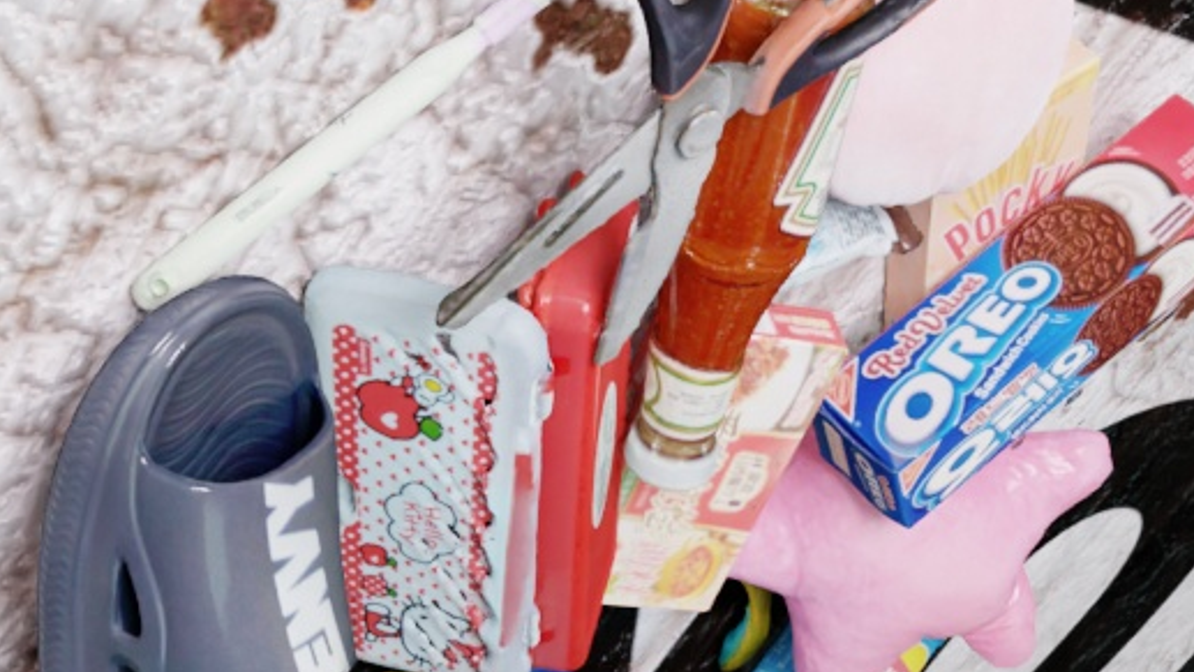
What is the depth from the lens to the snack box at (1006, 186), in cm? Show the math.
Edges: (885, 272), (1097, 78)
Physical size across the view ≈ 12.0 cm
Size in pixels = √((1097 - 885)² + (272 - 78)²) = 287 px
Focal length ≈ 2120 px
Depth = focal length × physical size / size in pixels = 2120 × 12.0 / 287 = 88.6 cm
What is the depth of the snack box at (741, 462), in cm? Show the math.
Edges: (797, 305), (629, 607)
Physical size across the view ≈ 13.9 cm
Size in pixels = √((797 - 629)² + (607 - 305)²) = 346 px
Depth = focal length × physical size / size in pixels = 2120 × 13.9 / 346 = 85.2 cm
